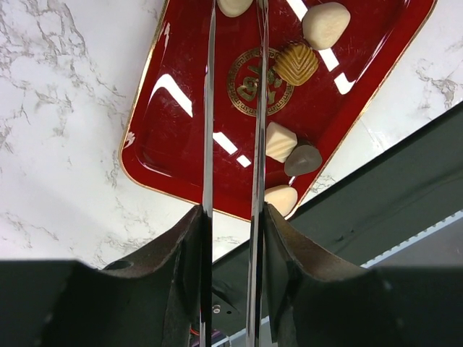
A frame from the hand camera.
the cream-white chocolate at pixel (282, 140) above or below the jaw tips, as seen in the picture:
above
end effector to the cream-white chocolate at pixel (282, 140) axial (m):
0.093
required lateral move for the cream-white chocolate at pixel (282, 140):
right
